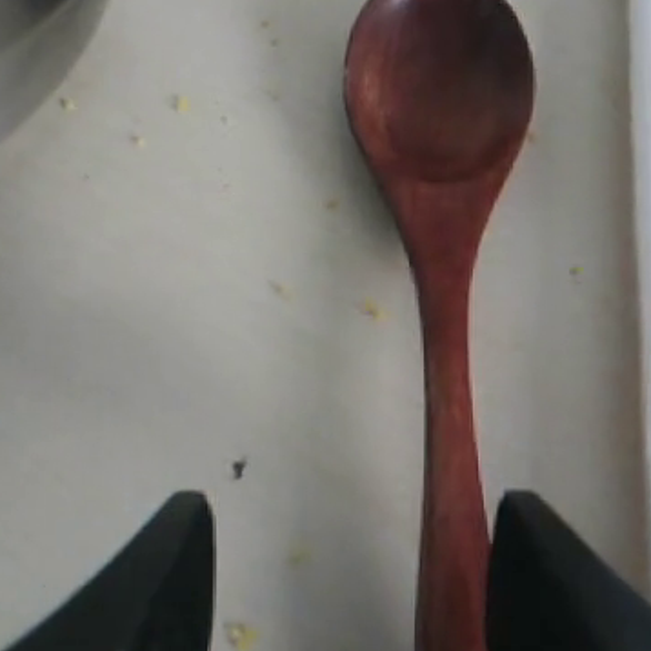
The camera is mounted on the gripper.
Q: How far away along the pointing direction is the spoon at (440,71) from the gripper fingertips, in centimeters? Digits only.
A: 9.4
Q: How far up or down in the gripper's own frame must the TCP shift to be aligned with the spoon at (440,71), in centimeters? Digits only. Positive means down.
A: -5.4
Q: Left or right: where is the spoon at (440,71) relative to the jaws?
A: right
